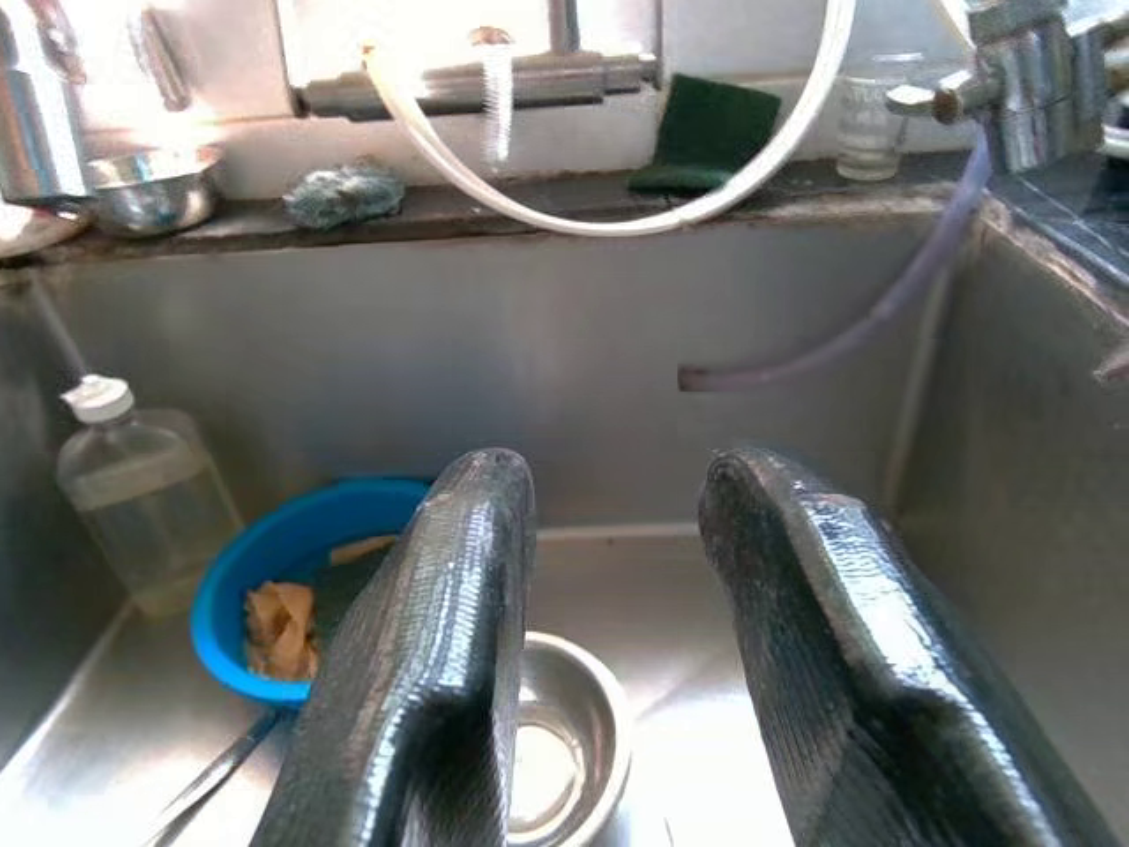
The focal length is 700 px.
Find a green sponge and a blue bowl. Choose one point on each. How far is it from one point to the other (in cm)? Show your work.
Green sponge: at (715, 124), depth ≈ 37.7 cm
Blue bowl: at (284, 546), depth ≈ 44.2 cm
Gap across the image ≈ 35.4 cm
Depth gap = 44.2 - 37.7 = 6.5 cm
Straight-line distance = √(gap across the image² + depth gap²) = √(35.4² + 6.5²) = 36.0 cm
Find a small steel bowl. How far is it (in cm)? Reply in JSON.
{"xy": [150, 193], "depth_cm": 36.7}
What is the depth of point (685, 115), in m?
0.380
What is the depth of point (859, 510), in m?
0.072
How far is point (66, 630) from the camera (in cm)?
40.0
